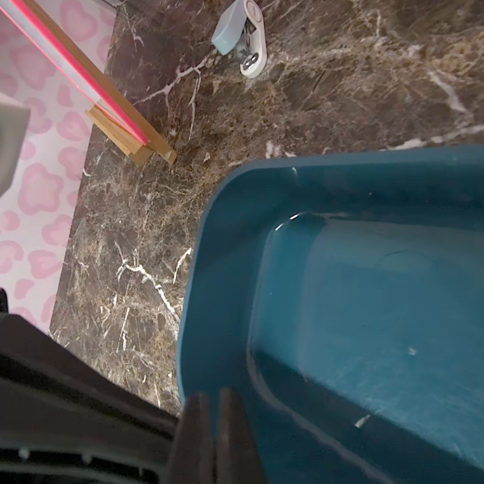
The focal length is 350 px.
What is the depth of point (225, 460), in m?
0.07
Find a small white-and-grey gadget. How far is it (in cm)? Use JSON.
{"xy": [240, 35], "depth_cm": 31.2}
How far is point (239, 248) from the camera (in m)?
0.26
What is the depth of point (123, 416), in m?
0.10
